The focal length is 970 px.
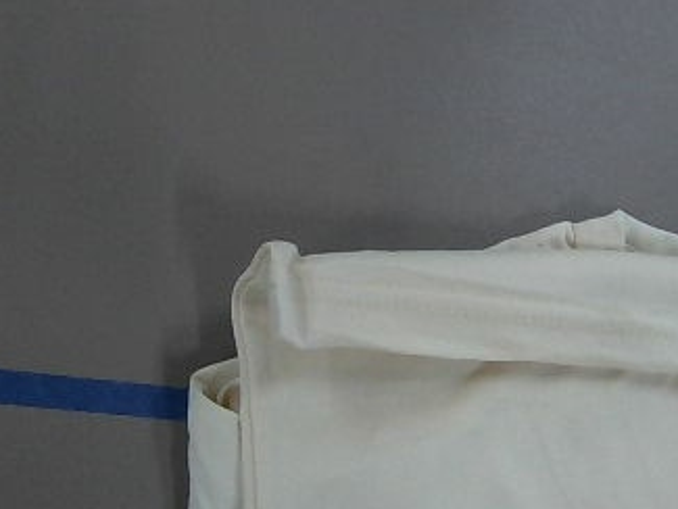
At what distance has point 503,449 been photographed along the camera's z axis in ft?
1.064

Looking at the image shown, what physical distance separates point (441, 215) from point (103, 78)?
123mm

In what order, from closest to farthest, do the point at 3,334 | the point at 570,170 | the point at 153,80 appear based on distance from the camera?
the point at 3,334 → the point at 153,80 → the point at 570,170

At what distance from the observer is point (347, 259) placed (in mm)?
307

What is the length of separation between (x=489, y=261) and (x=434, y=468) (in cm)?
6.9

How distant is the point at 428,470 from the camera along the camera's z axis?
318 millimetres

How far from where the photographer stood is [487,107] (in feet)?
1.145

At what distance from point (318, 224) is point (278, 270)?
0.032 meters

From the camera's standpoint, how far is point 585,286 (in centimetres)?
33.0

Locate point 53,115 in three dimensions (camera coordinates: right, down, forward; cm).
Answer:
(-9.2, -4.5, 31.5)

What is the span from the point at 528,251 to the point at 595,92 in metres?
0.075

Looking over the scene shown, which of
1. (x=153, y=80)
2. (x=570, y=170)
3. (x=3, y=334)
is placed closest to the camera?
(x=3, y=334)

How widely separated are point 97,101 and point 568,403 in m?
0.187

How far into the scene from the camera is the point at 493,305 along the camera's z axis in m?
0.317

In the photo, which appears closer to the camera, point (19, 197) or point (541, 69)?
point (19, 197)

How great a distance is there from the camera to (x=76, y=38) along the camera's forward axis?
321 millimetres

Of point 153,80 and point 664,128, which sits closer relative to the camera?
point 153,80

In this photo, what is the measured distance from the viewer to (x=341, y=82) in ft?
1.110

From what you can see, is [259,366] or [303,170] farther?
[303,170]

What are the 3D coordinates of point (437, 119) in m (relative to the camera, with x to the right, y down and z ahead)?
(0.035, -0.048, 0.344)

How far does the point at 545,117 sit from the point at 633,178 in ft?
0.132

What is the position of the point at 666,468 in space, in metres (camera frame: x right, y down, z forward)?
(0.113, 0.074, 0.335)

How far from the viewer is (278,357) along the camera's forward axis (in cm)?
30.8
